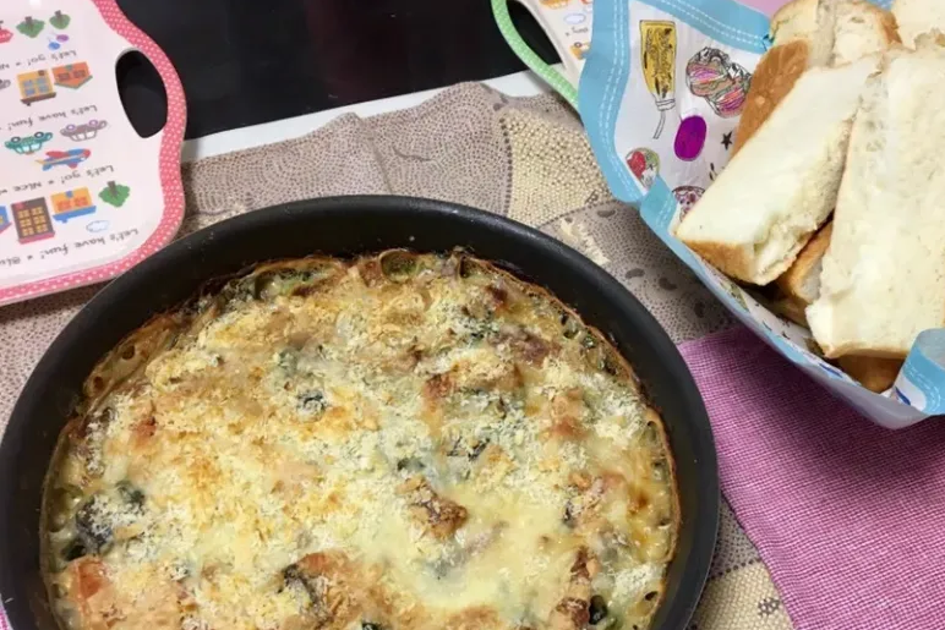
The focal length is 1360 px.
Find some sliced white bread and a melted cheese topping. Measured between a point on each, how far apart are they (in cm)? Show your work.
Sliced white bread: at (901, 206), depth ≈ 56.9 cm
Melted cheese topping: at (362, 525), depth ≈ 52.3 cm
Difference across the image ≈ 25.4 cm
Depth difference = 56.9 - 52.3 = 4.6 cm
Distance = √(difference across the image² + depth difference²) = √(25.4² + 4.6²) = 25.8 cm
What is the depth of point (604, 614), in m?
0.515
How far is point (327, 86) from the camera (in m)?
0.726
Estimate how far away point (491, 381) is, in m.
0.559
